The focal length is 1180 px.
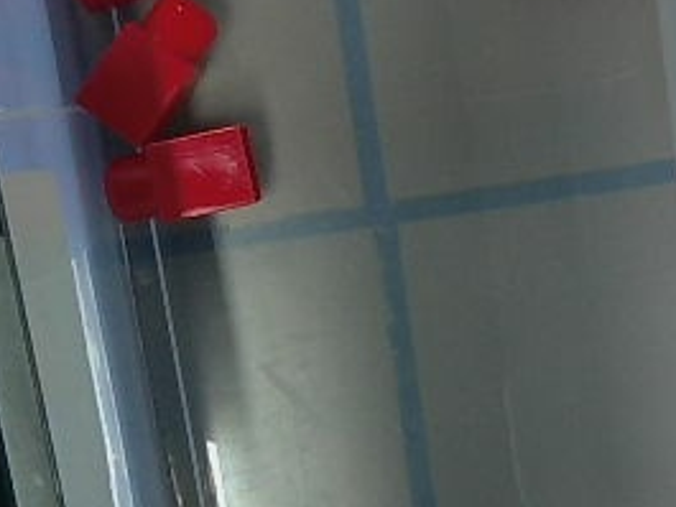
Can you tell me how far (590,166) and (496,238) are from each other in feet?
0.16

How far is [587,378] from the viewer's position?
19.46 inches

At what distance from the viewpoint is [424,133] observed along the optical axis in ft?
1.58

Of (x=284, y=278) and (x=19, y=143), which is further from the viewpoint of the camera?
(x=284, y=278)

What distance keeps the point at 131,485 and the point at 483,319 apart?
0.16 metres

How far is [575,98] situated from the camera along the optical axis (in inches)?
18.98

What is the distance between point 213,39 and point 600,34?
157mm

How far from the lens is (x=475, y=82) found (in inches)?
18.91

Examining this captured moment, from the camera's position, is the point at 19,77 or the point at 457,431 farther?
the point at 457,431

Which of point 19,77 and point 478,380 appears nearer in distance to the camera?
point 19,77

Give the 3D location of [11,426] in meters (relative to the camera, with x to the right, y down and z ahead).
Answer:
(-0.088, 0.047, 0.319)

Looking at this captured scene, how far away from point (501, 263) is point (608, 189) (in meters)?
0.05

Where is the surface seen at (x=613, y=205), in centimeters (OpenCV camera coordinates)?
(11.3, -2.0, 48.7)

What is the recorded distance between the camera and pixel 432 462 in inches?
19.52

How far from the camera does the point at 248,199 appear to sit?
449 millimetres

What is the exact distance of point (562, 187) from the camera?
19.13 inches

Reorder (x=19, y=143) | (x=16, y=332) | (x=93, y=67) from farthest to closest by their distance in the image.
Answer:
(x=93, y=67) > (x=19, y=143) > (x=16, y=332)

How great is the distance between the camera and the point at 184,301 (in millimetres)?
486

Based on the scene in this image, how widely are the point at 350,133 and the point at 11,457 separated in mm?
214

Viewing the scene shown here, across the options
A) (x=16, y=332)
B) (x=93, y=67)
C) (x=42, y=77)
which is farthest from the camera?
(x=93, y=67)

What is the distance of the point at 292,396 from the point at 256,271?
0.178 ft

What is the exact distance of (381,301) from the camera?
19.24 inches

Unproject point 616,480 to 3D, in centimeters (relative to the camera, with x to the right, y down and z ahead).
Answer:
(11.6, 9.5, 49.9)
